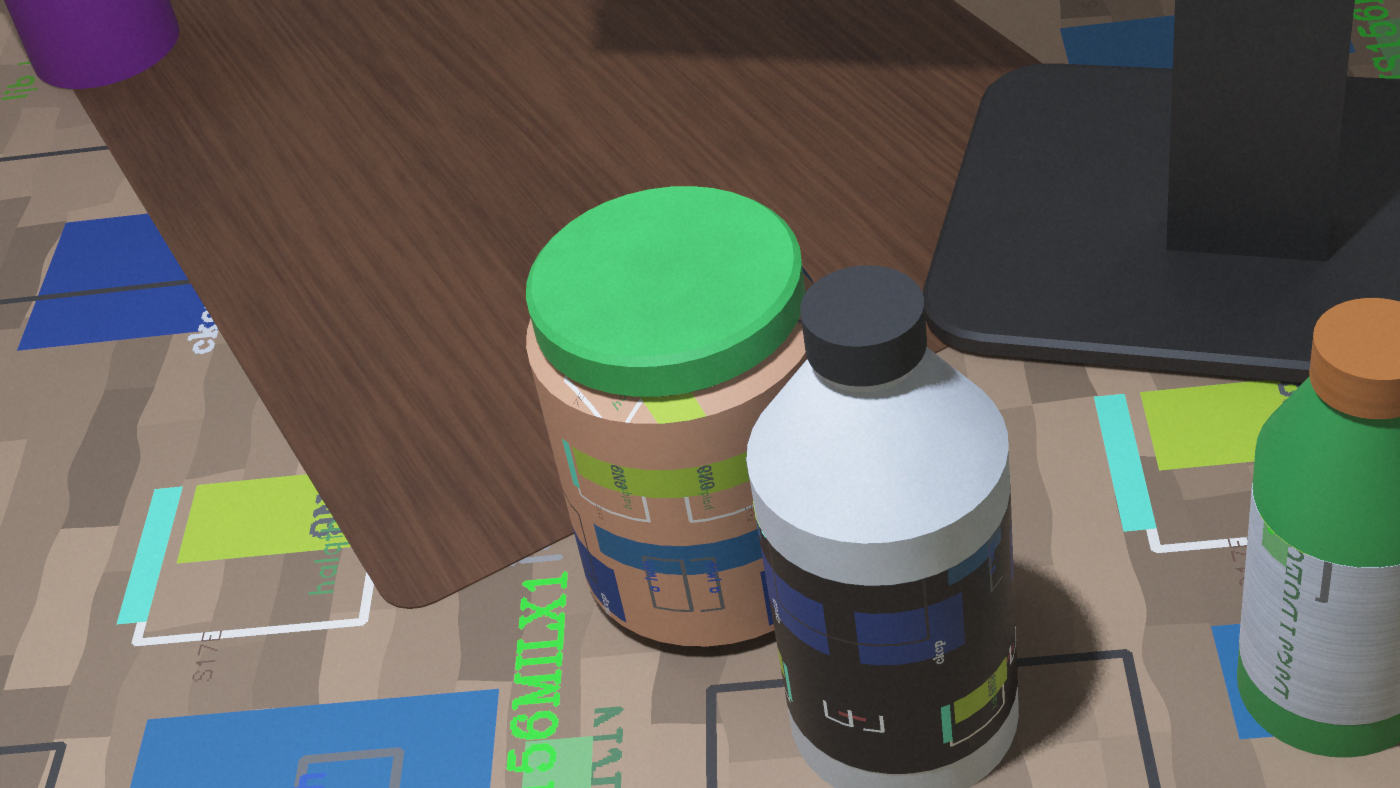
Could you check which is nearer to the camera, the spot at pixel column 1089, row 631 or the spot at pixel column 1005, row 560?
The spot at pixel column 1005, row 560 is the nearer one.
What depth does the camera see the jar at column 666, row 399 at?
Its depth is about 53.4 centimeters.
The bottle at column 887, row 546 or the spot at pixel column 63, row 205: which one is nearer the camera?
It looks like the bottle at column 887, row 546 is nearer.
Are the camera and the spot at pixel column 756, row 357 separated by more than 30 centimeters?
yep
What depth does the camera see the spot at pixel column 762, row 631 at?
Its depth is about 59.8 centimeters.
